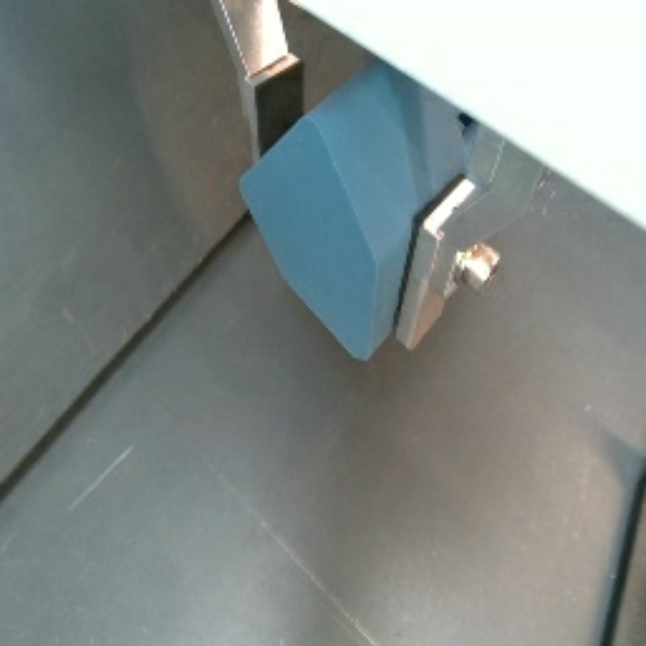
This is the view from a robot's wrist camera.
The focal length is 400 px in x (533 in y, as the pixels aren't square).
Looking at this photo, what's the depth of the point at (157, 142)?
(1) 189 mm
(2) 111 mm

(1)

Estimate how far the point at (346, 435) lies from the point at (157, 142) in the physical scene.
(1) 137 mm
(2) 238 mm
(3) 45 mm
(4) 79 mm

(1)

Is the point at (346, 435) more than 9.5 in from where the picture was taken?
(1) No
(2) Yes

(1)

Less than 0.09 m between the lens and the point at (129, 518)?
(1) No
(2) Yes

(1)

